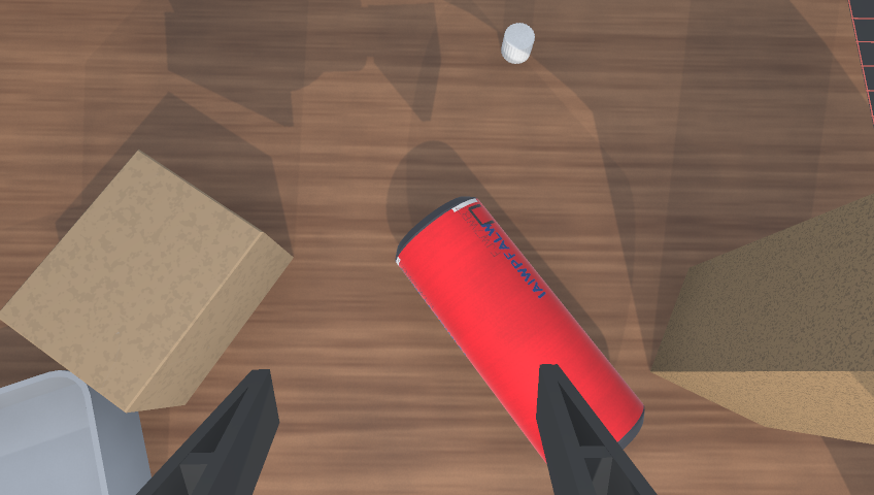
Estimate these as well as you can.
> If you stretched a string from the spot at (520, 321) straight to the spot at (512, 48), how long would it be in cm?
Around 17cm
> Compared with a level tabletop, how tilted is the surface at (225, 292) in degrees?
Around 90 degrees
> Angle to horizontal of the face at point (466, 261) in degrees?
Around 6 degrees
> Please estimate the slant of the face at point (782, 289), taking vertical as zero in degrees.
Around 0 degrees
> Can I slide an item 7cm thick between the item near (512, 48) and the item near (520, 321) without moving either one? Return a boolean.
True
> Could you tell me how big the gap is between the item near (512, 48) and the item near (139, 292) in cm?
Around 18cm
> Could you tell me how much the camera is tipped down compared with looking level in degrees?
Around 76 degrees
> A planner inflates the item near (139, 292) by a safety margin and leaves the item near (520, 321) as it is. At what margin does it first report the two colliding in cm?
Around 6cm
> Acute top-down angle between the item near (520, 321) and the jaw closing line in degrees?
Around 54 degrees
